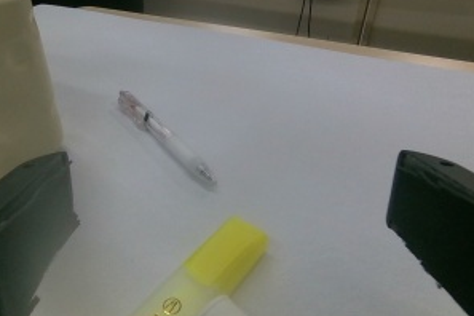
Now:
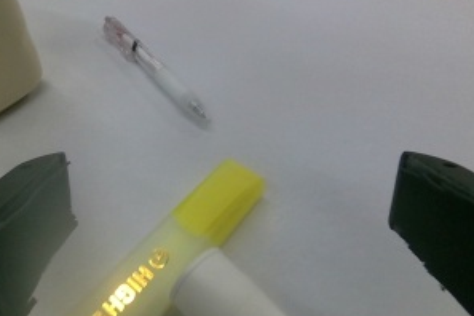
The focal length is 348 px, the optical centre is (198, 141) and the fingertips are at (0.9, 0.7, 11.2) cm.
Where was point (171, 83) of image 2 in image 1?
[180, 149]
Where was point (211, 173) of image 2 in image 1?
[219, 228]
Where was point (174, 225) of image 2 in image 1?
[185, 275]
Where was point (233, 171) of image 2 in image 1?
[239, 227]
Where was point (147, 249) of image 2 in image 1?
[160, 298]
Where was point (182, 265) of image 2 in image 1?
[194, 312]
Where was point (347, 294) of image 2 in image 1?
out of view
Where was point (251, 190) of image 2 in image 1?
[256, 244]
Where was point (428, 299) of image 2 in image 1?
out of view
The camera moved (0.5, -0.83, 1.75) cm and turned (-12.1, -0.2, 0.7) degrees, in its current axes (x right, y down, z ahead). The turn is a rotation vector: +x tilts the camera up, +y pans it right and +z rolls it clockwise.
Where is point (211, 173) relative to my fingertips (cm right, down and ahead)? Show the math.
Match in image 1: (219, 228)
Lens distortion: small
Corrected for the turn = (219, 228) rotated by (12.1, 0.2, -0.7) degrees = (220, 153)
Disparity in y = 153 - 173 = -20 px
Pixels from centre = 153 - 141 = 12 px
Depth = (focal length × move down - pixels from centre × move ahead) / disparity = (348 × (-0.83) - 12 × 1.75) / (-20) = (-288.84 - 21) / (-20) = -309.84 / (-20) = 15.5 cm
Right of the camera = (x - centre x) × depth / focal length = (211 - 198) × 15.5 / 348 = 0.6 cm
Down from the camera = (y - centre y) × depth / focal length = (173 - 141) × 15.5 / 348 = 1.4 cm
Offset = (right, down, depth) - fingertips = (0.6, 1.4, 15.5) - (0.9, 0.7, 11.2) = (-0.3, 0.7, 4.3) cm
Between the fingers? no
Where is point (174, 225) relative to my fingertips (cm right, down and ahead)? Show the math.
Match in image 1: (185, 275)
Lens distortion: small
Corrected for the turn = (185, 275) rotated by (12.1, 0.2, -0.7) degrees = (188, 196)
Disparity in y = 196 - 225 = -29 px
Pixels from centre = 196 - 141 = 55 px
Depth = (focal length × move down - pixels from centre × move ahead) / disparity = (348 × (-0.83) - 55 × 1.75) / (-29) = (-288.84 - 96.25) / (-29) = -385.09 / (-29) = 13.3 cm
Right of the camera = (x - centre x) × depth / focal length = (174 - 198) × 13.3 / 348 = -0.9 cm
Down from the camera = (y - centre y) × depth / focal length = (225 - 141) × 13.3 / 348 = 3.2 cm
Offset = (right, down, depth) - fingertips = (-0.9, 3.2, 13.3) - (0.9, 0.7, 11.2) = (-1.8, 2.5, 2.1) cm
Between the fingers? no
